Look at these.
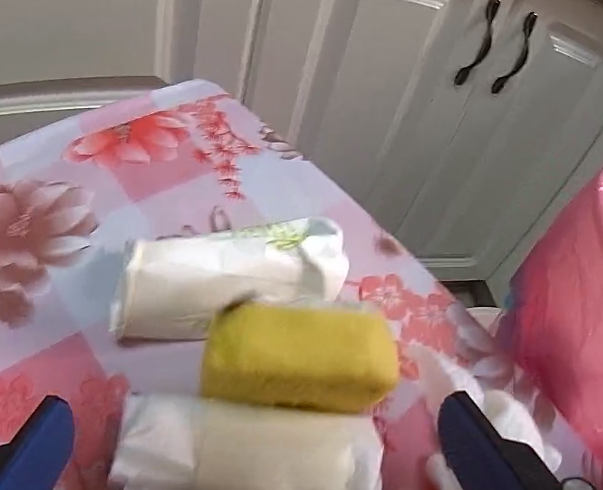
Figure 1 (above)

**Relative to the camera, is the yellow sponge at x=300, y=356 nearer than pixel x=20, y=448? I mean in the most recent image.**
no

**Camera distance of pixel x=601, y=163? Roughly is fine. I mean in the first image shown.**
About 642 mm from the camera.

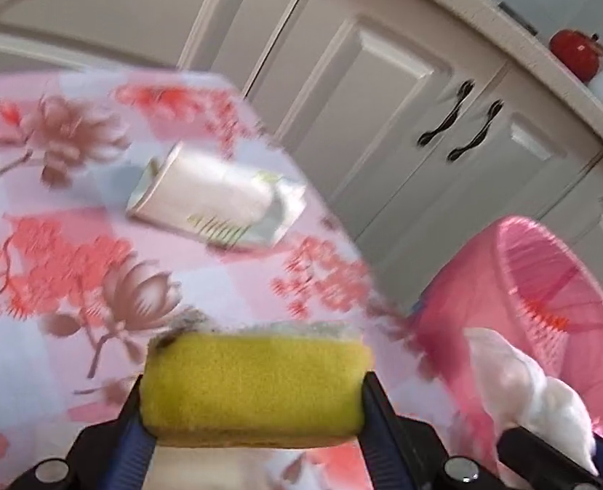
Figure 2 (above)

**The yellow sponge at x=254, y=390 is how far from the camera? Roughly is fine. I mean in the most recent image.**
I'd estimate 99 mm.

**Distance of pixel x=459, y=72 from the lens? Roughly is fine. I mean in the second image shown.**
I'd say 564 mm.

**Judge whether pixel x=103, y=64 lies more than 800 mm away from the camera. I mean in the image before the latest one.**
no

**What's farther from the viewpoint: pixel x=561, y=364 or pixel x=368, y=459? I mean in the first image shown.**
The more distant is pixel x=561, y=364.

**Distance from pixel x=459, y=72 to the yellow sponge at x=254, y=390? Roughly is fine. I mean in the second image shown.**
Around 587 mm.

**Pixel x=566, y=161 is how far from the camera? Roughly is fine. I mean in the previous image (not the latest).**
About 683 mm.

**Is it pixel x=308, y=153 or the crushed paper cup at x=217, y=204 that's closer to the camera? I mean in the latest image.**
The crushed paper cup at x=217, y=204.

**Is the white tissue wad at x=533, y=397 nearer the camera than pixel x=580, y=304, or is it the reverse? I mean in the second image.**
It looks like the white tissue wad at x=533, y=397 is nearer.

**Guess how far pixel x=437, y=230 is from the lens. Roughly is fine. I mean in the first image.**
The camera is 784 mm from pixel x=437, y=230.

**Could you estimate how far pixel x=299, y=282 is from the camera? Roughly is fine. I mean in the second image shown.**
285 mm from the camera.

